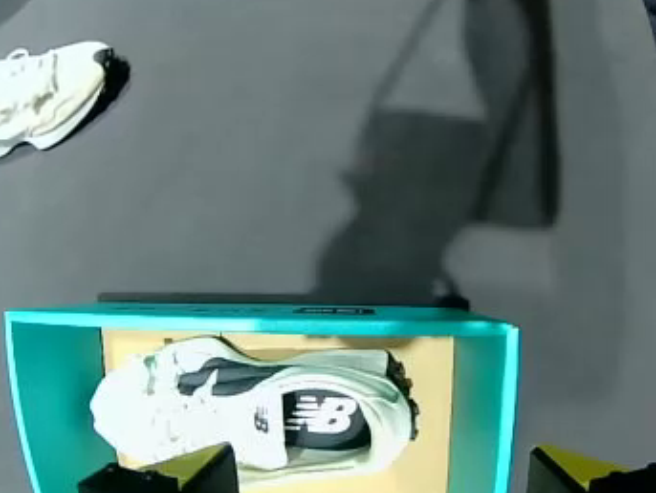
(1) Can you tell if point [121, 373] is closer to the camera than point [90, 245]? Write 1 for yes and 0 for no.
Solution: 1
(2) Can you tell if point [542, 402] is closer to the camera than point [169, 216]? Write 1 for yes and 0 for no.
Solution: 1
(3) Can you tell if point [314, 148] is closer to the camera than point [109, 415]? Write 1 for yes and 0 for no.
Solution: 0
